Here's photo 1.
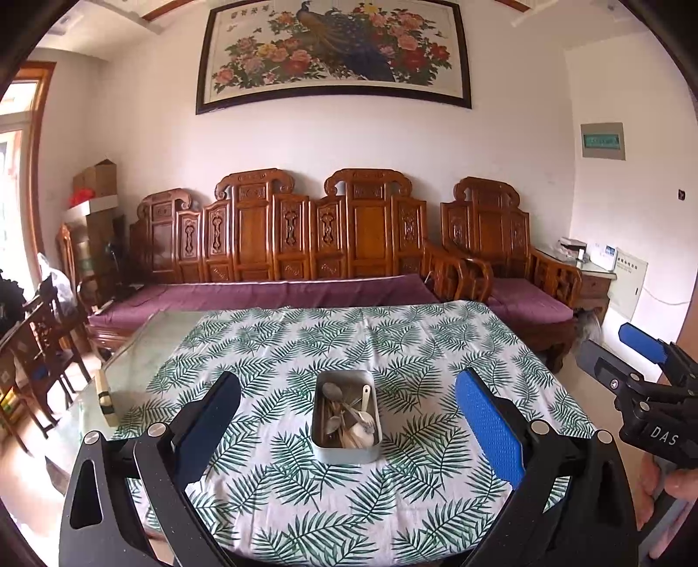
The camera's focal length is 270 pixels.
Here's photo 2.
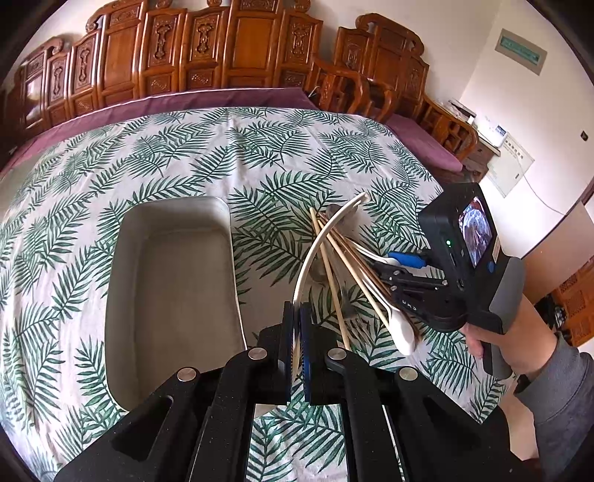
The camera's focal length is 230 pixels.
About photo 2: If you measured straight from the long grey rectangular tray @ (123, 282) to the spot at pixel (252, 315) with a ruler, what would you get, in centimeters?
14 cm

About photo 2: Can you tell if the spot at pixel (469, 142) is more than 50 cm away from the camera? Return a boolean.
true

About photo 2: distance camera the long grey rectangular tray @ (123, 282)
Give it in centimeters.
18 cm

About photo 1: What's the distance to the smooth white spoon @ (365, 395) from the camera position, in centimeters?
56 cm

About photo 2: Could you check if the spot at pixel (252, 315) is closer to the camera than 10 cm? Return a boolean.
false

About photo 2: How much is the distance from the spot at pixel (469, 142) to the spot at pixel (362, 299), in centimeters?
131 cm

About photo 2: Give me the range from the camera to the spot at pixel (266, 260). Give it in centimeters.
27 cm

